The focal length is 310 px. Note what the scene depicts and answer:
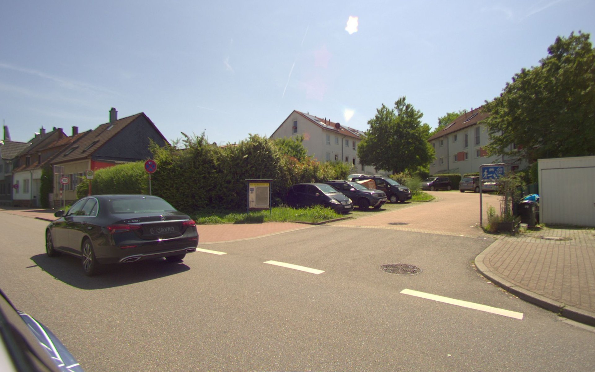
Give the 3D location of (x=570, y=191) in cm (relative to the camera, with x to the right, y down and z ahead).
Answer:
(989, 22, 1104)

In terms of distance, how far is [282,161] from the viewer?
58.1 ft

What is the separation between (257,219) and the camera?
13.3 metres

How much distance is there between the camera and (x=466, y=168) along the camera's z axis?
4034 centimetres

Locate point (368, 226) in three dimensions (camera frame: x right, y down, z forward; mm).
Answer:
(2696, 1455, 11038)

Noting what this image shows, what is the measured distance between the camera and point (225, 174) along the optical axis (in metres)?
15.2

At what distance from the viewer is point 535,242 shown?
7742 mm

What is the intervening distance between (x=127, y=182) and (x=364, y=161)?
108 feet

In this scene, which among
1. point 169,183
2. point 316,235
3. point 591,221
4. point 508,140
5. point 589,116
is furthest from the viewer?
point 508,140

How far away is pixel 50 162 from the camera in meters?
35.6

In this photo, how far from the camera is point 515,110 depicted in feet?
73.2

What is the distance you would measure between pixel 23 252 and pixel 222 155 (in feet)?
28.0

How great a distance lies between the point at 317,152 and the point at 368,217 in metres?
31.9

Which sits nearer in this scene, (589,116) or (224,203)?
(224,203)

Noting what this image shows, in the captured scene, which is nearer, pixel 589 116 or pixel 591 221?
pixel 591 221

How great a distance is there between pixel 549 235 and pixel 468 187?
2308 cm

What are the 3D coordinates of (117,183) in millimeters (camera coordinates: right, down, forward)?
(-10814, -84, 19064)

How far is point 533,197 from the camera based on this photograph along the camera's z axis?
1073cm

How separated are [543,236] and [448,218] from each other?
4.20 m

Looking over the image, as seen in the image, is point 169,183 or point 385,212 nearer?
point 169,183

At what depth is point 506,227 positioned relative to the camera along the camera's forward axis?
9.39 meters

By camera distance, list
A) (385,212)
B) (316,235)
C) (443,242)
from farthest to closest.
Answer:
(385,212) → (316,235) → (443,242)

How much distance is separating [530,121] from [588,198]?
13.2 metres
